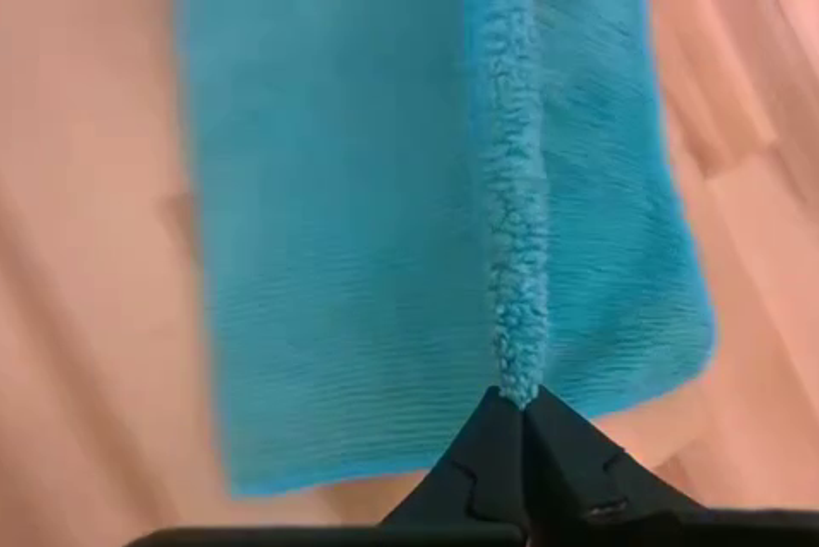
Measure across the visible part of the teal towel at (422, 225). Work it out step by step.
Real size: about 15.8 cm
Edge pixels: (203, 249), (675, 199)
Apparent size = sqrt((675 - 203)^2 + (249 - 199)^2) = 475 px
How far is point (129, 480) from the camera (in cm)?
14.6
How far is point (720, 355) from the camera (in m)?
0.208
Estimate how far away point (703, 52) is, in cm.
22.0
